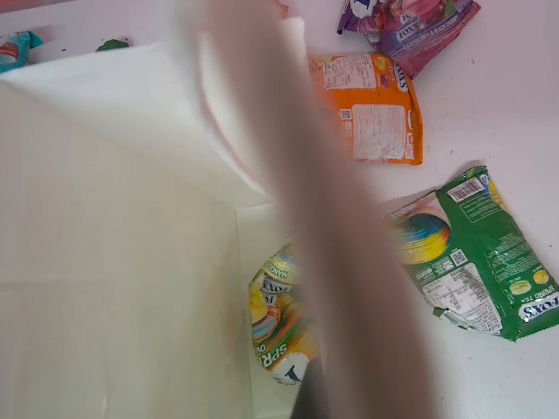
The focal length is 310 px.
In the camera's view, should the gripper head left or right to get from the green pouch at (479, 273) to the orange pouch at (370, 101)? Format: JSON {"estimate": "left"}
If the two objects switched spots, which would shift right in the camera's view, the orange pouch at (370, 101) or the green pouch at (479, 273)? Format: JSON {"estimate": "the orange pouch"}
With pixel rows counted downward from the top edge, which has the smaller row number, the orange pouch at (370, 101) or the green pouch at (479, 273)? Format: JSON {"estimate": "the orange pouch"}
